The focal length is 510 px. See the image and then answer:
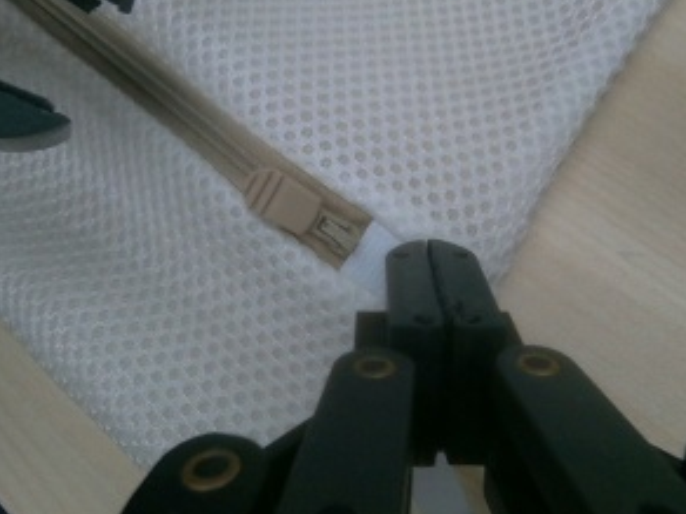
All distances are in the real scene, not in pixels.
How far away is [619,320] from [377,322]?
68 mm

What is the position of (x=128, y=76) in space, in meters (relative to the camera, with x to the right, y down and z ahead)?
(-0.058, -0.049, 0.142)

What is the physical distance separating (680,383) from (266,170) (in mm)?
106

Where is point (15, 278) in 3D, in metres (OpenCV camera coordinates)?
(-0.085, 0.005, 0.139)

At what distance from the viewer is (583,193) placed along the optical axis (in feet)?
0.397

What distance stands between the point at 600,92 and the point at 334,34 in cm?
7.0

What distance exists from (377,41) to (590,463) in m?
0.110

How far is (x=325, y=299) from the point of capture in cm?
10.8

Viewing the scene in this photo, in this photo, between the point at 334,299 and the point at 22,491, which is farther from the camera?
the point at 22,491

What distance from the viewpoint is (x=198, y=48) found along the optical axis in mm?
141

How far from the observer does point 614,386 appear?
0.375 feet

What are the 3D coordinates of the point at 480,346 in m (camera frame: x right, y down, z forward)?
(0.020, 0.013, 0.072)

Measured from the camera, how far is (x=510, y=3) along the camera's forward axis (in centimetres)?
13.1

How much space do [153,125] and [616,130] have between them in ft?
0.383

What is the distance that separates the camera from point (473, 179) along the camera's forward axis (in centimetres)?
10.4

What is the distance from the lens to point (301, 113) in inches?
4.70

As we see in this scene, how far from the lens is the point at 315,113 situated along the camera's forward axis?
0.118 metres

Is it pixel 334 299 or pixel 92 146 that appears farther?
pixel 92 146

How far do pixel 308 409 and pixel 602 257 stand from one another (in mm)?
77

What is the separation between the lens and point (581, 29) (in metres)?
0.124

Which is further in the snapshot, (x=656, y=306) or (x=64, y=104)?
(x=64, y=104)
